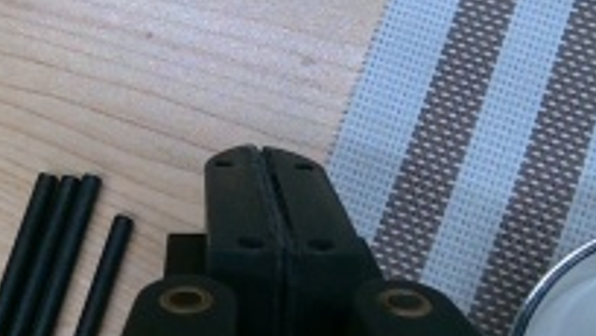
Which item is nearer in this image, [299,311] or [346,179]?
[299,311]

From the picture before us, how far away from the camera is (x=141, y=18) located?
0.143 metres

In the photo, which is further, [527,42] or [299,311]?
[527,42]

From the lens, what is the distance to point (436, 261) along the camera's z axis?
0.443 ft

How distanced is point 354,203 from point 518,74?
44 mm

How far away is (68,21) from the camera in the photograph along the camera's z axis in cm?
14.2

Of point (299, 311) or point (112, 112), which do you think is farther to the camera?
point (112, 112)

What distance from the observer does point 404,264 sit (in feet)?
0.442

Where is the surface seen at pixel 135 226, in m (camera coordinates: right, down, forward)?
(-0.035, 0.013, 0.134)

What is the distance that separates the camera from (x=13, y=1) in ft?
0.469

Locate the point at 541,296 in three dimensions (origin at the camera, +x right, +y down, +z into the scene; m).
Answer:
(0.047, 0.025, 0.131)

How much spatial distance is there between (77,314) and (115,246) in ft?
0.055

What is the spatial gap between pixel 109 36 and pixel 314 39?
4.7 cm

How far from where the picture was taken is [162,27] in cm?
14.3

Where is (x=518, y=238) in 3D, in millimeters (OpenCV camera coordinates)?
(44, 14, 136)

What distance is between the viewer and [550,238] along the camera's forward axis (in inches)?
5.37

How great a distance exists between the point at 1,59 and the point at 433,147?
99mm

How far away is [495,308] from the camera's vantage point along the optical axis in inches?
5.26

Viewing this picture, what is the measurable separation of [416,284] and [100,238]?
7.8cm

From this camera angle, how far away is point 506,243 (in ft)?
0.446

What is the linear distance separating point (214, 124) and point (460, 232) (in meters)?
0.056
